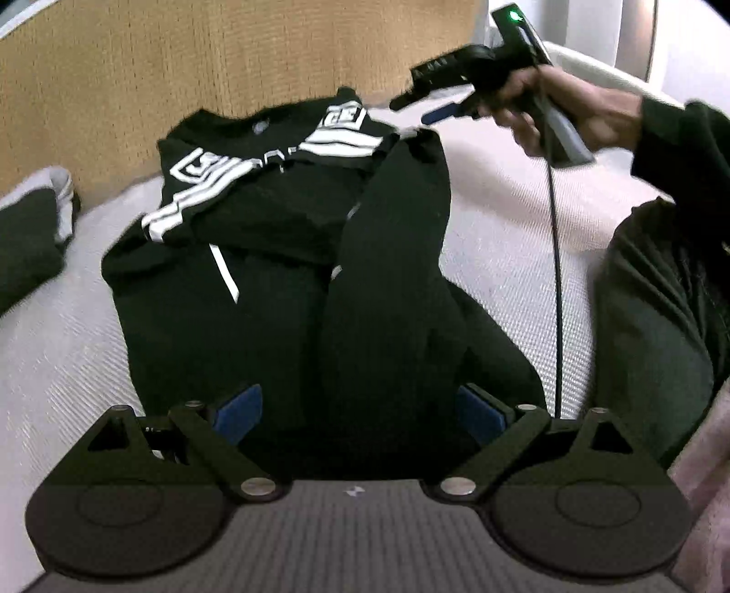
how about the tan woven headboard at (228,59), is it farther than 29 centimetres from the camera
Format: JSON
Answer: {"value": true}
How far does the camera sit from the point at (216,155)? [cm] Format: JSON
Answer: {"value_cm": 42}
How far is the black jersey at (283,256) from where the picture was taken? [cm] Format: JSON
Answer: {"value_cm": 31}
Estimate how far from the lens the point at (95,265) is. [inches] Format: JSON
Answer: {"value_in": 14}
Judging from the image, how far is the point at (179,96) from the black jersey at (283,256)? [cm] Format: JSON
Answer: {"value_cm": 34}
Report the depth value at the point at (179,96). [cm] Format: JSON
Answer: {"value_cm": 38}
